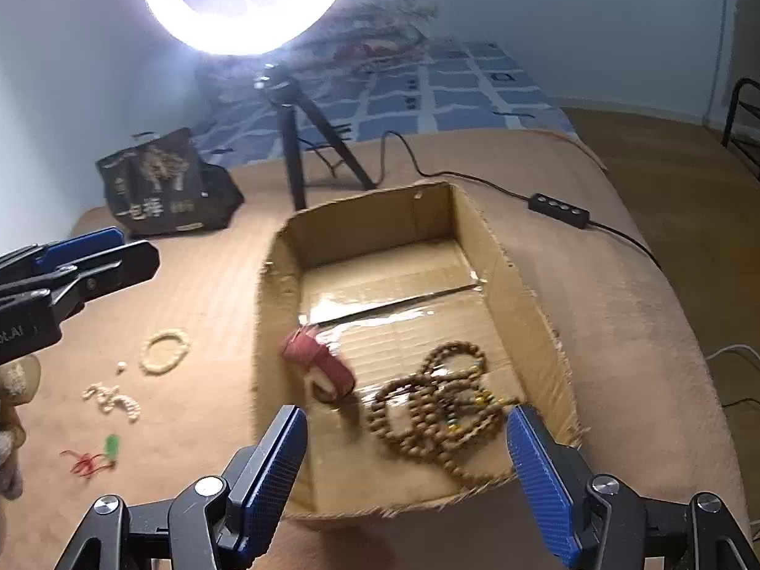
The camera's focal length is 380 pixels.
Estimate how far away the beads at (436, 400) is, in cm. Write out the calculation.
Physical span ~ 7.2 cm
Endpoints: (398, 378), (494, 433)
Span in pixels = sqrt((494 - 398)**2 + (433 - 378)**2) = 111 px
Depth = focal length * physical span / span in pixels = 380 * 7.2 / 111 = 24.6 cm
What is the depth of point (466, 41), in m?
1.226
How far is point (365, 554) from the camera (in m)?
0.195
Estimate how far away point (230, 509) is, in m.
0.068
